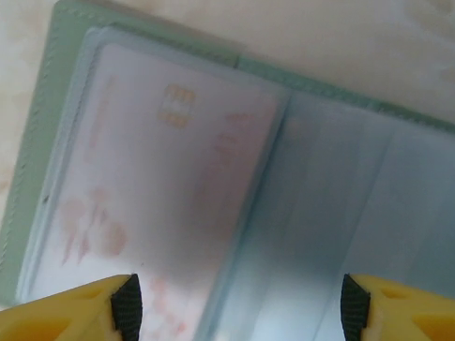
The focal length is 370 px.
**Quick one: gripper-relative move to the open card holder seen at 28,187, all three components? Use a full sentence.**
Your fingertips get to the open card holder seen at 28,187 if you move the hand 71 mm to the left, 9 mm up and 37 mm forward.

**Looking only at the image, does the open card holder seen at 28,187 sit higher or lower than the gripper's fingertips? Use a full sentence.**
In the image, the open card holder seen at 28,187 appears higher than the gripper's fingertips.

